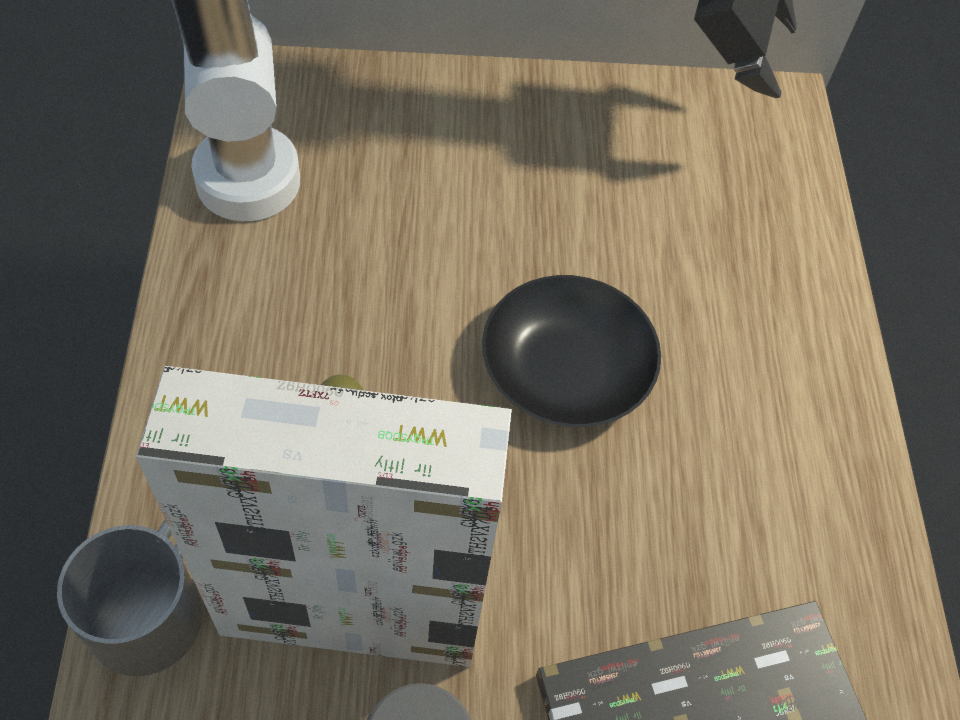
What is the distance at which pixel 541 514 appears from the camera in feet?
2.829

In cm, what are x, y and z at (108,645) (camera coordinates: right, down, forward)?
(-24.6, 18.9, 71.3)

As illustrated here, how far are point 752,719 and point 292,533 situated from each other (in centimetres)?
37.4

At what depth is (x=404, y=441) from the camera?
1.831 feet

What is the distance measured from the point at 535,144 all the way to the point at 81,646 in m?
0.618

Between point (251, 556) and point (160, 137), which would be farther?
point (160, 137)

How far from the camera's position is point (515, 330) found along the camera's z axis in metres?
0.941

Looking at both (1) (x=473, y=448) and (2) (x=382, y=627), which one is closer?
(1) (x=473, y=448)

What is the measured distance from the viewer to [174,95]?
203.2 centimetres

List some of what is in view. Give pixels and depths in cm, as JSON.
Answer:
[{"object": "box", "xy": [330, 510], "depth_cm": 57.6}, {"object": "bowl", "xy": [571, 351], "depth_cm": 94.1}]

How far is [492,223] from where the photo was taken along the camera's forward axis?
3.333 ft

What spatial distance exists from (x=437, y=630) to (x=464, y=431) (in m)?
0.222

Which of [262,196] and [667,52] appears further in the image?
[667,52]

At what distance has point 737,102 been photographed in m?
1.121

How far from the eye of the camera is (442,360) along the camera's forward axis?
36.72 inches

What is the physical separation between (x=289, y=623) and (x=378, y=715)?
5.35 inches

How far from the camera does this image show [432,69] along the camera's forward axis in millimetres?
1119

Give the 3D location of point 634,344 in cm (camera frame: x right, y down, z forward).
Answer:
(13.5, -1.4, 93.6)
